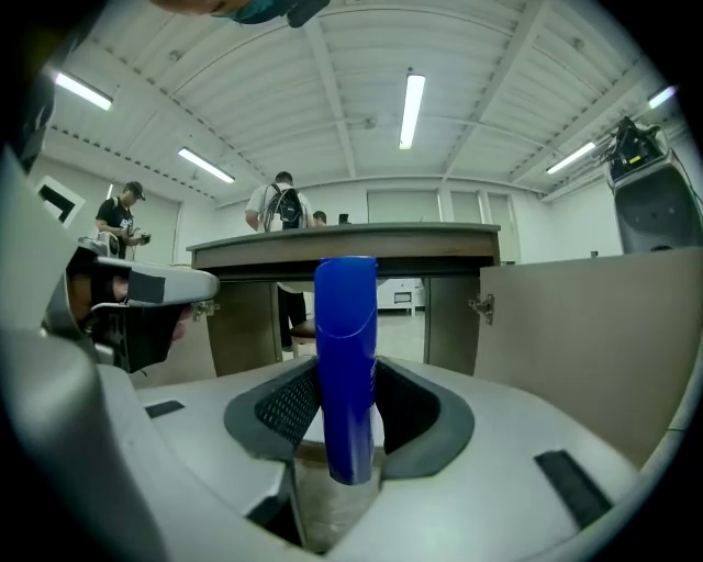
| can see the bottle | 1. |
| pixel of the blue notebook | No blue notebook visible. |
